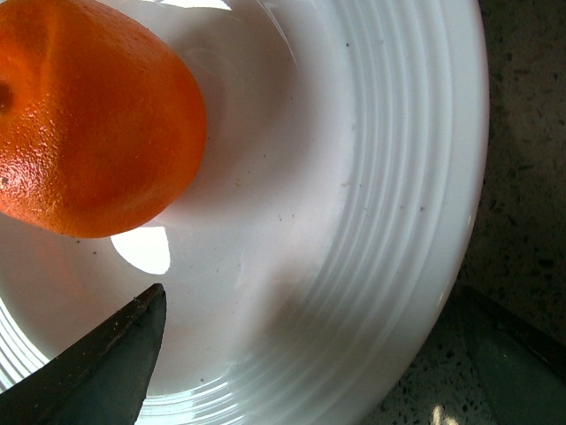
**From the viewpoint of the camera, is the plate seen at (307, 256) to the right or left of the orange seen at (103, 119)?**
right

**which way does the plate seen at (307, 256) move in the image to get to the orange seen at (103, 119), up or down?**
up

